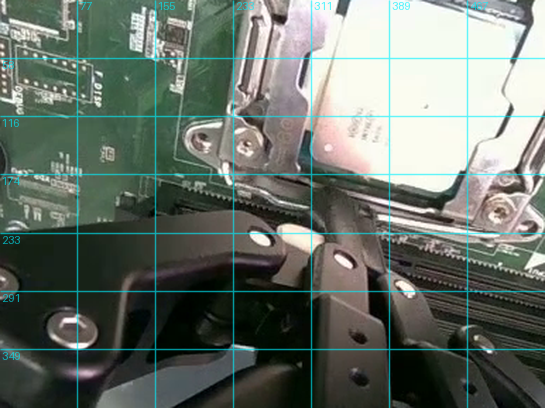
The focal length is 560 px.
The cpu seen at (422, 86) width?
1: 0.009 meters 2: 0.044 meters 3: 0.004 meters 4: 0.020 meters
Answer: 2
